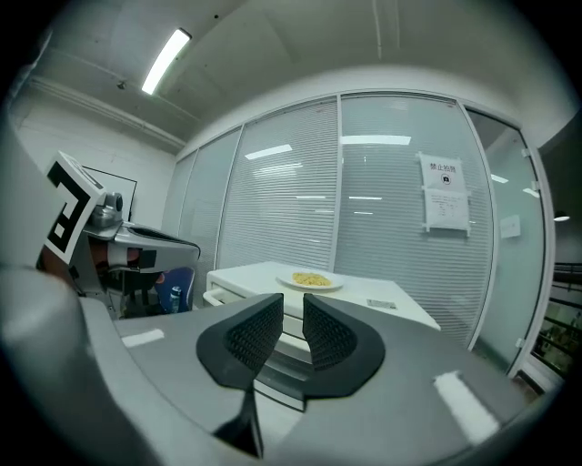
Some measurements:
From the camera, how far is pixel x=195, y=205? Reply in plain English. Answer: Along the camera's viewing axis, pixel x=195, y=205 is 1550 mm out.
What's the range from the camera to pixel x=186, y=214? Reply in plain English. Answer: Relative to the camera, pixel x=186, y=214 sits at a depth of 1636 mm.
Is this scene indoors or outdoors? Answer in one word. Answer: Indoors
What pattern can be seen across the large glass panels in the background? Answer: They show thin horizontal lines, like closed blinds.
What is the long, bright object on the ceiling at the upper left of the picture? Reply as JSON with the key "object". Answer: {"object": "ceiling light"}
